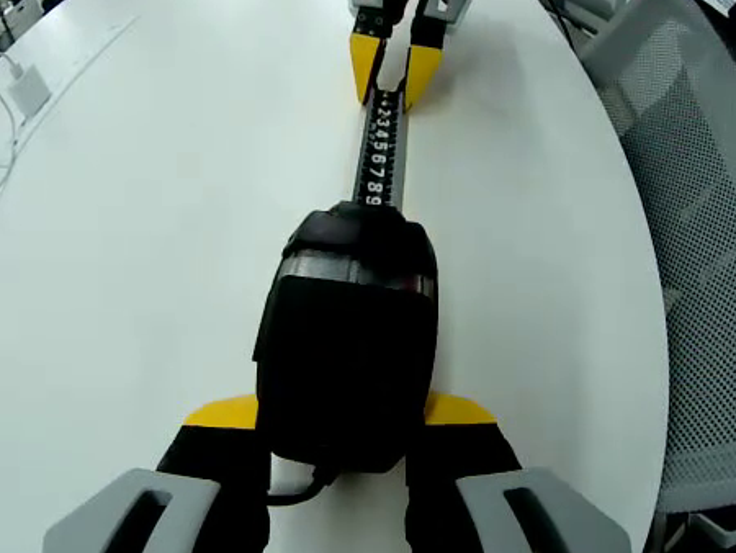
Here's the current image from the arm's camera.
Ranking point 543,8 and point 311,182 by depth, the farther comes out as point 543,8.
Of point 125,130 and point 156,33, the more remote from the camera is point 156,33.
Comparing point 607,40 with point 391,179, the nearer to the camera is point 391,179.
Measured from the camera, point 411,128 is 21.8 cm away.
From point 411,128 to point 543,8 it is 37.4 cm.
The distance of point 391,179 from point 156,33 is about 36.7 cm.
